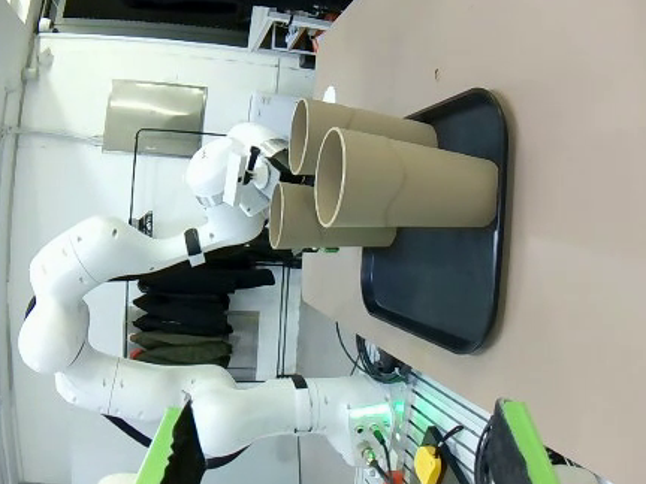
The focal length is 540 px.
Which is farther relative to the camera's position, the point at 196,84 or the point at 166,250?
the point at 196,84

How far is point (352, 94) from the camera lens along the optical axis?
0.922m

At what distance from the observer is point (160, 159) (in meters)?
4.109

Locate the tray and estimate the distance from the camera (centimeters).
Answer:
(447, 293), 56.8 centimeters

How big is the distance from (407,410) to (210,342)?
3.133 meters

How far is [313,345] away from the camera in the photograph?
4040 millimetres

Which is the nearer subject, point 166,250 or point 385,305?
point 385,305

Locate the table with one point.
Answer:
(627, 111)

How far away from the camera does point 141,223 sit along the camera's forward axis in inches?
158.71

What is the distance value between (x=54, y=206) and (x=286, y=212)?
154.65 inches

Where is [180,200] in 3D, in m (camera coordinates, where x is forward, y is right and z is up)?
(4.139, -1.116, 0.326)

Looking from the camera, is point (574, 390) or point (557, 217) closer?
point (574, 390)

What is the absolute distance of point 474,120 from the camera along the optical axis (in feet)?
1.734

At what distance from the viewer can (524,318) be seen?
44.0 centimetres

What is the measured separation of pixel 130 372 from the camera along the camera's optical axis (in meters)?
0.895

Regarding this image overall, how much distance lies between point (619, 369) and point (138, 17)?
15.481 feet

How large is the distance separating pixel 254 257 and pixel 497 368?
3.673 meters

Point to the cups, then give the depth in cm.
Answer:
[404,180], 44.5 cm

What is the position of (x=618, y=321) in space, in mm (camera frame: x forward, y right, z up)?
(334, 204, -54)

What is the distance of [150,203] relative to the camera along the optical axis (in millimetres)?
4091
